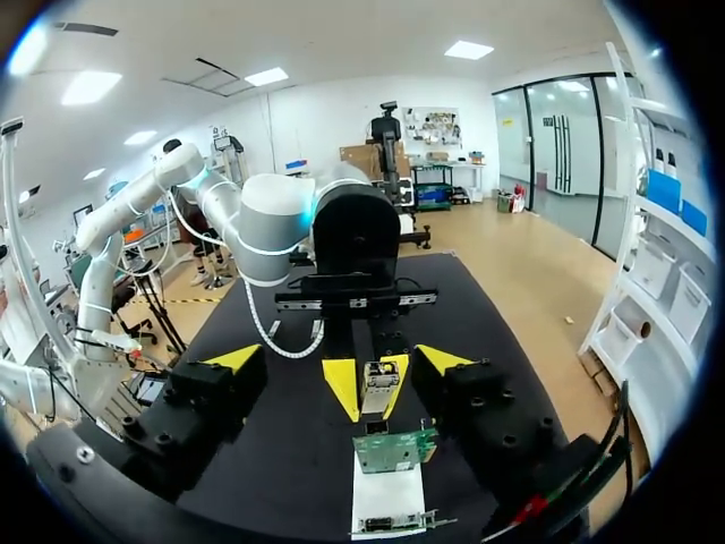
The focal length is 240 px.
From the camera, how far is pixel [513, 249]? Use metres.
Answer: around 2.078 m
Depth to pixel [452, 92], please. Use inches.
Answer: around 117.0 in
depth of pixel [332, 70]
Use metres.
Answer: around 2.818 m
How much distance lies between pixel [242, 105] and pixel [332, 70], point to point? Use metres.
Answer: around 1.573 m
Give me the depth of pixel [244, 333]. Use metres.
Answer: around 0.473 m
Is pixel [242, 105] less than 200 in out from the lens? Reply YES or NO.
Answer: YES
